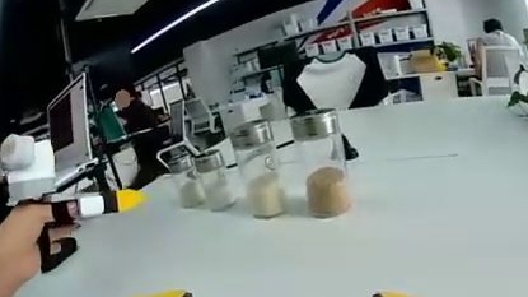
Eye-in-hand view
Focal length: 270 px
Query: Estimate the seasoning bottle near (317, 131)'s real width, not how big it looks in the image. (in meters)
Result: about 0.050 meters
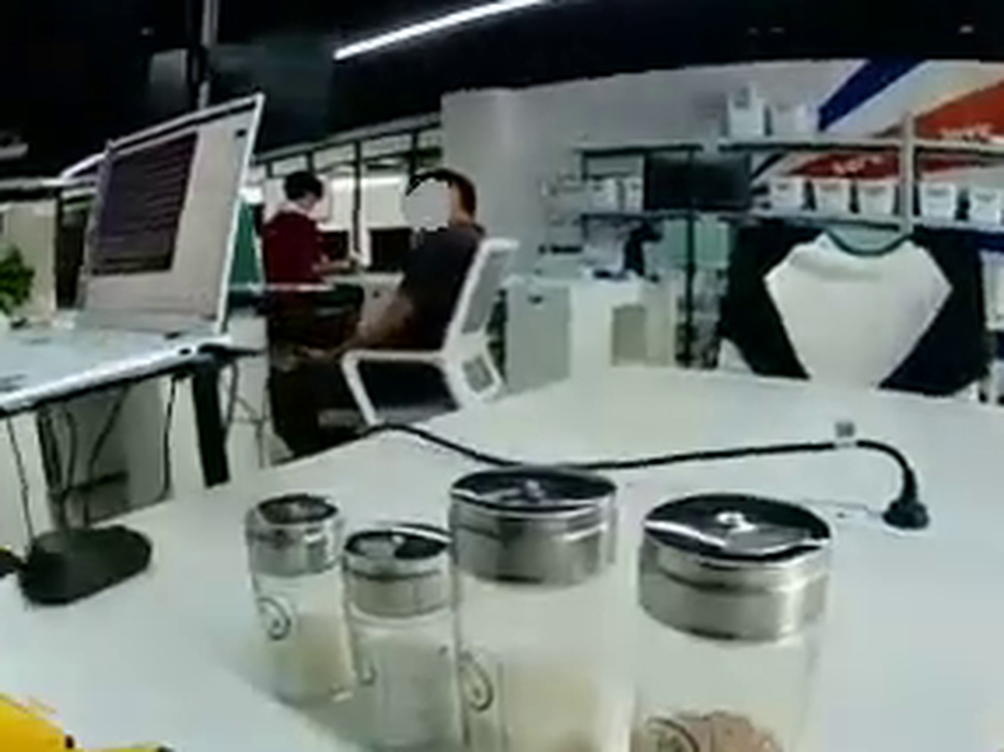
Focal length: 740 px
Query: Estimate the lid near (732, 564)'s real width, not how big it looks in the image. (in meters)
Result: about 0.052 meters
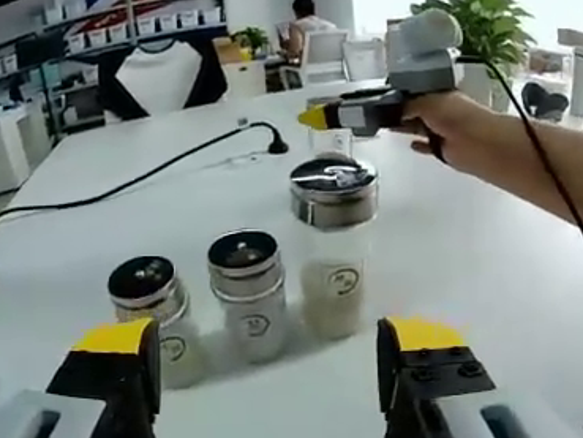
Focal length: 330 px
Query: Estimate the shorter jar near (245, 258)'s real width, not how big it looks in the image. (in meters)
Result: about 0.039 meters
